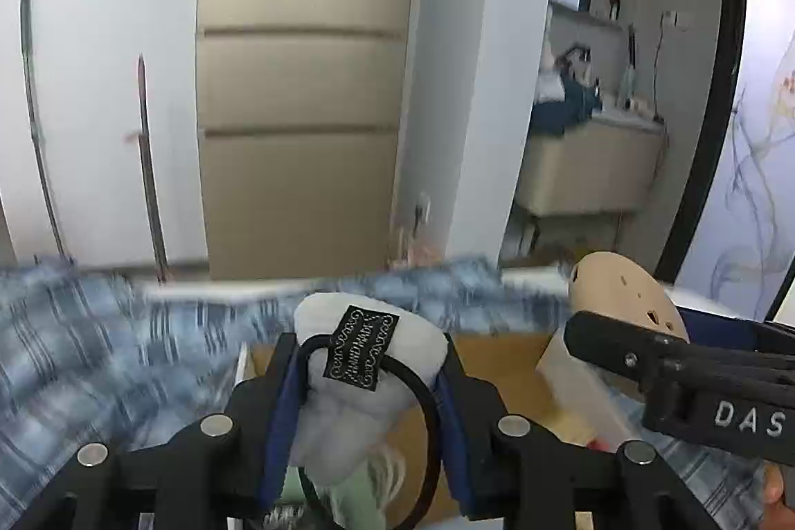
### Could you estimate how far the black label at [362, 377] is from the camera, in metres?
Estimated at 0.104 metres.

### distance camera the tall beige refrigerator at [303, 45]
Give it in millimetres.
It's roughly 940 millimetres from the lens.

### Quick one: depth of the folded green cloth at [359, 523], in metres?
0.179 metres, roughly.

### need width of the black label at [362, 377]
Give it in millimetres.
I'd say 15 millimetres.

